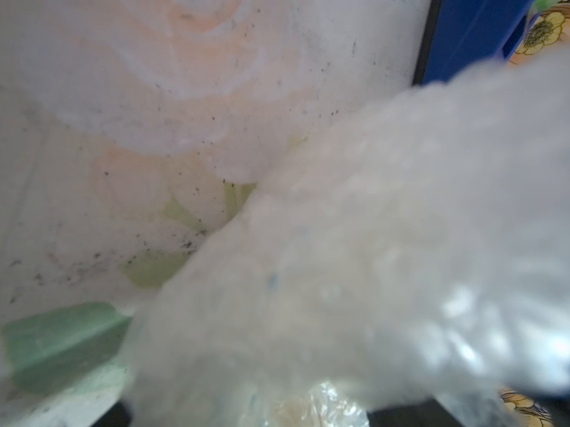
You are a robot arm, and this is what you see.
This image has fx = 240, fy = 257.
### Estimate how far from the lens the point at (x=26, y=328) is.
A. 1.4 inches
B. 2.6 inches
B.

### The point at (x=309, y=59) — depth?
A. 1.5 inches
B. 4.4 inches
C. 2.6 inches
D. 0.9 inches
B.

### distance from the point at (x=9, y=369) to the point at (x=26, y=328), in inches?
0.5 inches

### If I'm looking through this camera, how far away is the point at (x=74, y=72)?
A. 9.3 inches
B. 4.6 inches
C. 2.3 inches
C.

